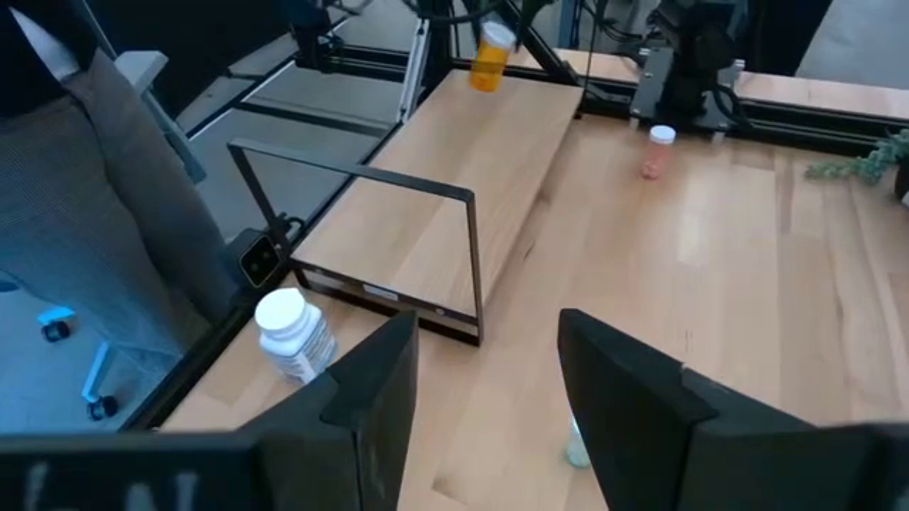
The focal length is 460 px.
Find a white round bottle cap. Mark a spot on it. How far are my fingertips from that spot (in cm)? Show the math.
Where the fingertips would meet: pixel (497, 330), depth ≈ 10.9 cm
White round bottle cap: pixel (279, 310), depth ≈ 36.1 cm
Forward = object depth - fingertip depth = 36.1 - 10.9 = 25.2 cm
Right of the fingertips ≈ -14.7 cm
Down from the fingertips ≈ 2.7 cm
Total distance = √(forward² + right² + down²) = √(25.2² + (-14.7)² + 2.7²) = 29.3 cm
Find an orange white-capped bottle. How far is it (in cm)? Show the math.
Position in the image: (658, 155)
Opposite edges: (653, 178), (664, 125)
Span in the image = √((664 - 653)² + (178 - 125)²) = 54 px
Actual span ≈ 6.5 cm
Depth = focal length × actual span / span in the image = 460 × 6.5 / 54 = 55.4 cm
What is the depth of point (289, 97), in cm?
253.0
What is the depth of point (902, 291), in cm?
43.0
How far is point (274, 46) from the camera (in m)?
3.045
